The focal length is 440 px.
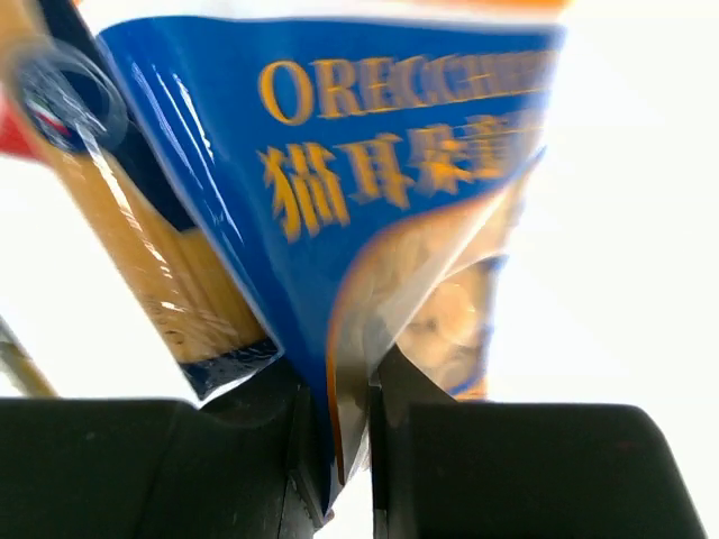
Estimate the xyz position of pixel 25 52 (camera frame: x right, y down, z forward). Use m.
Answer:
(-0.094, -0.058, 0.119)

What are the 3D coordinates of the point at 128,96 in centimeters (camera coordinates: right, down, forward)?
(-7.1, -5.0, 12.8)

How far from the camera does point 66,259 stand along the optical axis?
7.79 inches

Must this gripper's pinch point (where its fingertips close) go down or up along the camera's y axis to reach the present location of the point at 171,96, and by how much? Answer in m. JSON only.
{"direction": "up", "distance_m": 0.069}

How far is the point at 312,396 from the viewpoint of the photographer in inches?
3.65

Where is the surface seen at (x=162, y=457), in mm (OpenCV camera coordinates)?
(-17, 16, 36)

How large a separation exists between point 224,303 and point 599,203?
198 mm

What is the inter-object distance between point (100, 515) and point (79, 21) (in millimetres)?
138

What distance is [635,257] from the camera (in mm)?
258

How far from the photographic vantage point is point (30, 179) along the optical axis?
17.9cm

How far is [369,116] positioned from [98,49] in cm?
8.4

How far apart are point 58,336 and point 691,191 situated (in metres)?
0.343

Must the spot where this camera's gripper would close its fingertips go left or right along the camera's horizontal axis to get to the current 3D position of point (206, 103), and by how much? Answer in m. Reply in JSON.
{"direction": "left", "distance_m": 0.043}

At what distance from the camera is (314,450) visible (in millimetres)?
96

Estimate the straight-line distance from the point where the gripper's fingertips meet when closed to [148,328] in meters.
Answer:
0.127

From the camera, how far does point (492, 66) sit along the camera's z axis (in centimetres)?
18.6

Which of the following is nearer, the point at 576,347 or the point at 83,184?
the point at 83,184

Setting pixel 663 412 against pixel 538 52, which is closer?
pixel 538 52

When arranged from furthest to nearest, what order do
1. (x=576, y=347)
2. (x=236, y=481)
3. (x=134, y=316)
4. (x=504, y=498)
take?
(x=576, y=347) → (x=134, y=316) → (x=236, y=481) → (x=504, y=498)

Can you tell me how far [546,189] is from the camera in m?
0.226

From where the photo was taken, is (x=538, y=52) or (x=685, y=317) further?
(x=685, y=317)

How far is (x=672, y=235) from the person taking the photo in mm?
256

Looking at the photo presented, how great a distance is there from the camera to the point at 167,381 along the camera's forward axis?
23.6cm

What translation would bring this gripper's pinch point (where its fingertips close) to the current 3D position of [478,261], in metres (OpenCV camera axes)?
(0.063, -0.022, 0.082)

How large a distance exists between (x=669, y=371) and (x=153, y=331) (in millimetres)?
336

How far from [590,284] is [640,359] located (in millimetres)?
85

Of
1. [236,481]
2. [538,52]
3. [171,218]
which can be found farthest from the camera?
[538,52]
